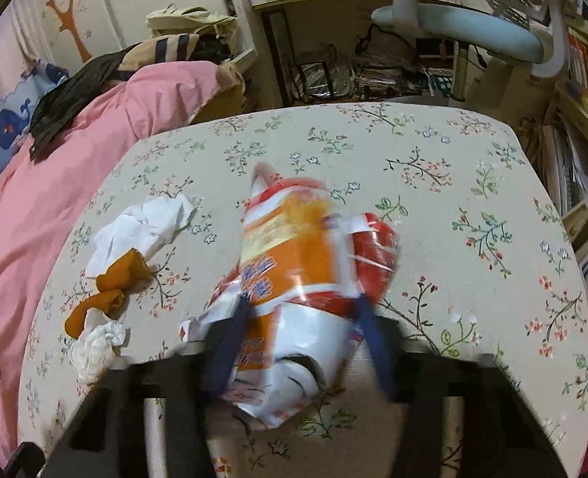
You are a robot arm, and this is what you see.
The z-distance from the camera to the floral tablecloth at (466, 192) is 0.149 m.
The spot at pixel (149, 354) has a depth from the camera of 0.127 m.
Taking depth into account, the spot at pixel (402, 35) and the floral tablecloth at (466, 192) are 1.473 m apart.
